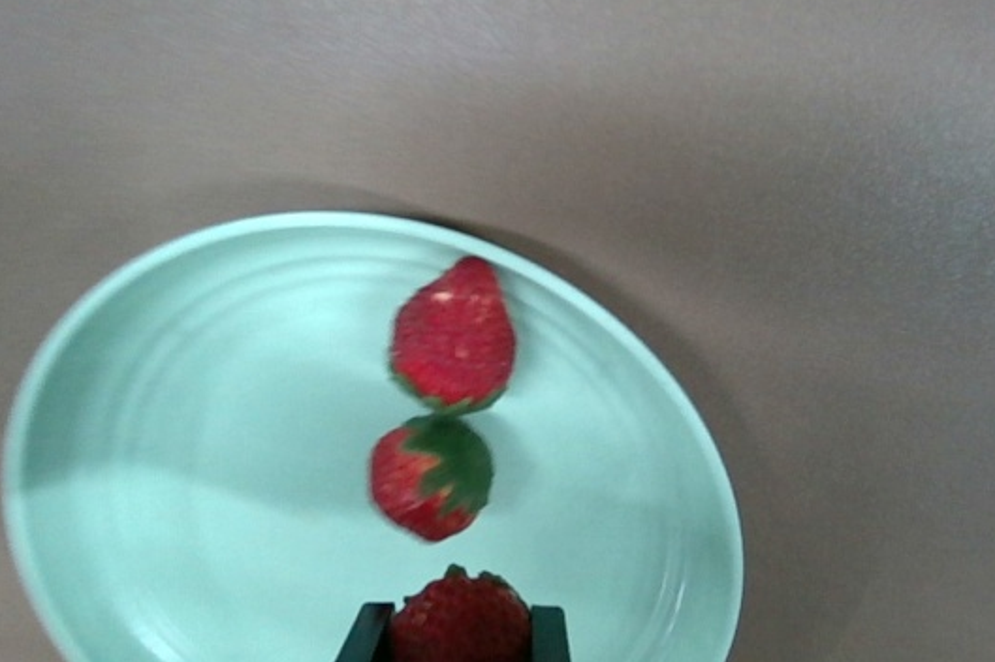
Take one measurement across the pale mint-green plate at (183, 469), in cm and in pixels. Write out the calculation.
Actual size ≈ 18.6 cm
Opposite edges: (6, 463), (725, 472)
Size in pixels = √((725 - 6)² + (472 - 463)²) = 719 px
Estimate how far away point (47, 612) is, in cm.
20.9
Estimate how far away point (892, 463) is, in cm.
19.8
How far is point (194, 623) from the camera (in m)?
0.233
